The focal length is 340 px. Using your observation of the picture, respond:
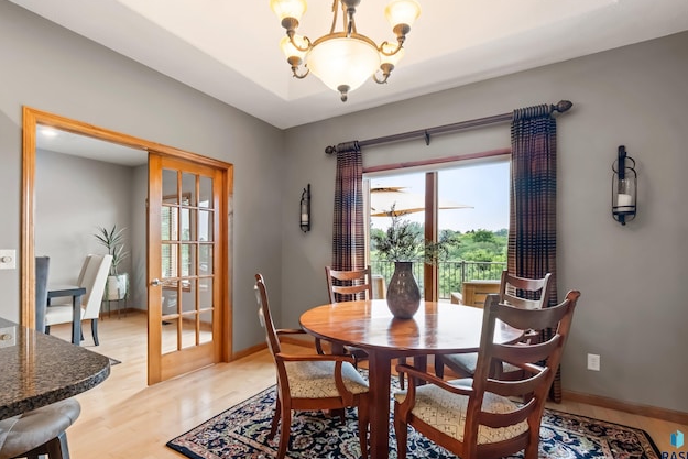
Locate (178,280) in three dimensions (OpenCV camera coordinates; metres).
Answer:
(-1.52, 0.47, 3.16)

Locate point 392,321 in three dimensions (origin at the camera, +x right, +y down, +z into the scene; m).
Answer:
(0.28, 0.54, 2.01)

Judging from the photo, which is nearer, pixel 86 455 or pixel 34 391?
pixel 34 391

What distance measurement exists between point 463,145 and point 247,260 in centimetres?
248

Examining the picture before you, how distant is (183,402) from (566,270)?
3.10 meters

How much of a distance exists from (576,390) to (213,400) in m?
2.76

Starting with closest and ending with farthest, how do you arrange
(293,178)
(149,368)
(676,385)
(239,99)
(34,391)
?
(34,391) → (676,385) → (149,368) → (239,99) → (293,178)

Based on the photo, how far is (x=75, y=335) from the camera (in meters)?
3.54

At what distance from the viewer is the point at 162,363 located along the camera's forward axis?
9.74 feet

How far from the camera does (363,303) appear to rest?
263cm

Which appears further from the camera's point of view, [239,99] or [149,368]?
[239,99]

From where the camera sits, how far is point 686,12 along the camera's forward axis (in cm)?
217

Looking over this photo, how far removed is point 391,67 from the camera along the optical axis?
1994mm

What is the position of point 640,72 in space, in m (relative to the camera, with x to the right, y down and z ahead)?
(2.12, -1.13, 2.47)

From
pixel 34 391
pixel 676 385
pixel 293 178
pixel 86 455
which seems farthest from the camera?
pixel 293 178

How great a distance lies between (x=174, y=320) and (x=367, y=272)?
1.82 m

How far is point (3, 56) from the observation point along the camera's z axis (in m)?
2.05

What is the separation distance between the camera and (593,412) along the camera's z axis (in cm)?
246

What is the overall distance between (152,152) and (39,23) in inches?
41.1

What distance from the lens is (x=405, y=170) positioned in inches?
134

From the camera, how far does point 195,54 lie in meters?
2.62

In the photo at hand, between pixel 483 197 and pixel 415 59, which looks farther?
pixel 483 197

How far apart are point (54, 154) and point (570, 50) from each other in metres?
6.69
